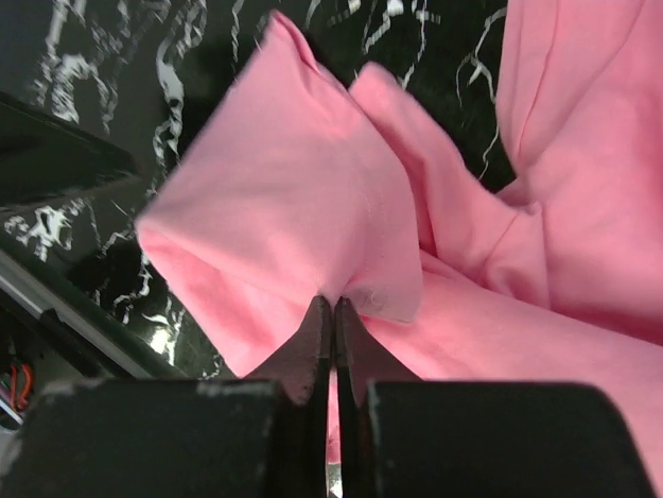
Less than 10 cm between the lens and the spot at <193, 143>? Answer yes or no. No
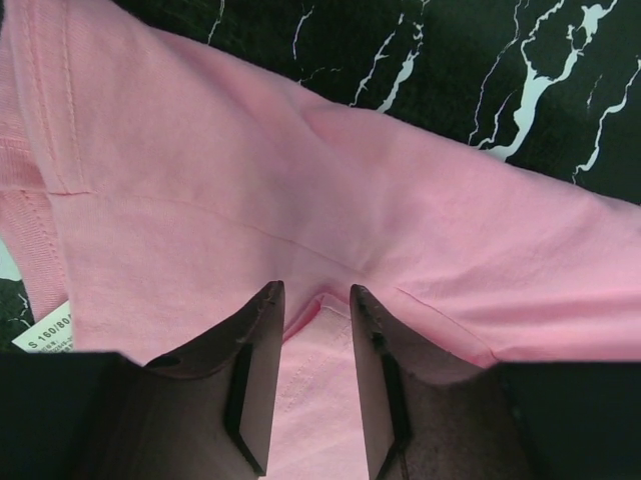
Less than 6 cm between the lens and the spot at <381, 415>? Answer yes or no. No
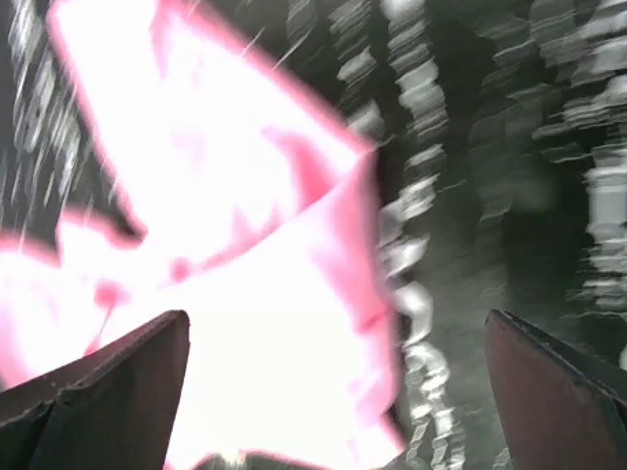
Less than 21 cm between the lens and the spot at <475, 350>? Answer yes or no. No
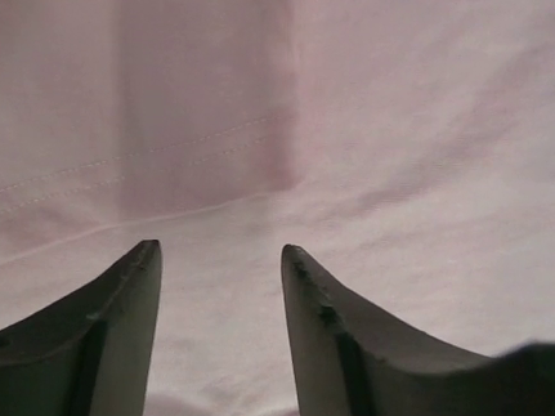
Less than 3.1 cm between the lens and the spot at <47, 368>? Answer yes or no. No
